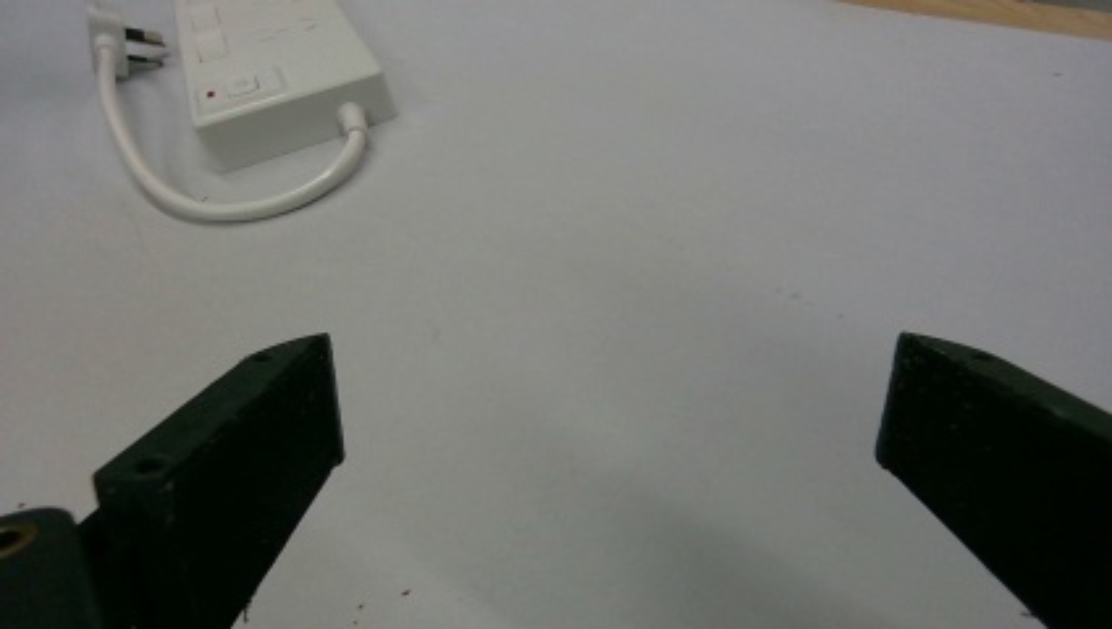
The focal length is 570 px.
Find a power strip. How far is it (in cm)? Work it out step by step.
Pixel: (279, 61)
Opposite edges: (188, 90), (355, 37)
Span in pixels = √((355 − 188)² + (90 − 37)²) = 175 px
True span ≈ 8.1 cm
Depth = focal length × true span / span in pixels = 570 × 8.1 / 175 = 26.4 cm
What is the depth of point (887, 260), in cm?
19.1
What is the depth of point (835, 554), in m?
0.132
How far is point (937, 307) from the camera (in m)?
0.176
